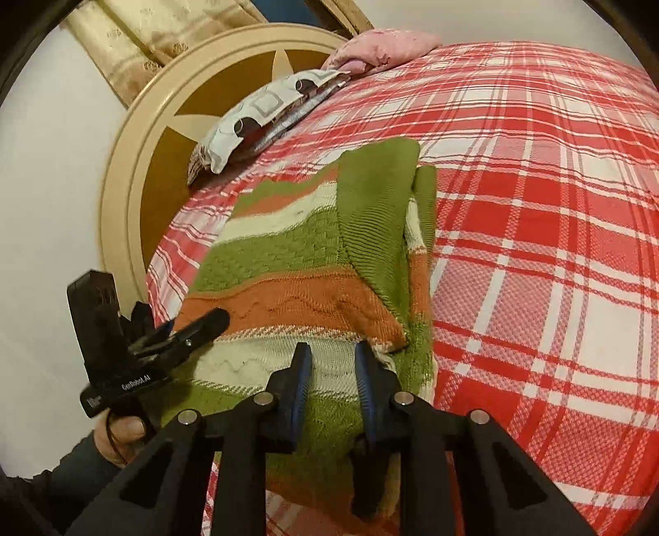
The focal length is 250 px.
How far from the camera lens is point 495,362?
0.096m

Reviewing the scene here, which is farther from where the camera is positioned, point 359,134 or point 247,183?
point 247,183

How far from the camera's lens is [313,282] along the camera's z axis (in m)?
0.132

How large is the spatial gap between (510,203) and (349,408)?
0.164m

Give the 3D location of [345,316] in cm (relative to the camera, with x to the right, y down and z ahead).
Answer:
(0.6, 1.6, 11.7)

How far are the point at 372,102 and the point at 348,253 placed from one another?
1.521ft

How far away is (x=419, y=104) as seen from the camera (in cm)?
30.6

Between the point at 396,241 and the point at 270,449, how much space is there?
106mm

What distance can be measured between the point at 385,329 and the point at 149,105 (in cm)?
103.0

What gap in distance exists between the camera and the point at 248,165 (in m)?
0.589

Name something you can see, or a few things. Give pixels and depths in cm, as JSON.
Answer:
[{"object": "green sleeve", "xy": [379, 215], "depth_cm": 12.8}, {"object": "sweater", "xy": [288, 264], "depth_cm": 15.1}]

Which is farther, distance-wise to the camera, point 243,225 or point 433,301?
point 243,225

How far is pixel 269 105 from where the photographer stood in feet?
1.865

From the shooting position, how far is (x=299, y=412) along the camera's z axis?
0.247 feet

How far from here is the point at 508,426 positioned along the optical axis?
7.6cm

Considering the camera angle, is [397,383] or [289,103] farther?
[289,103]

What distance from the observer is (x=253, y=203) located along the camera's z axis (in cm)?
26.2

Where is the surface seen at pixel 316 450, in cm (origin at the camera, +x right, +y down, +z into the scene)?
(-0.6, 6.7, 8.5)
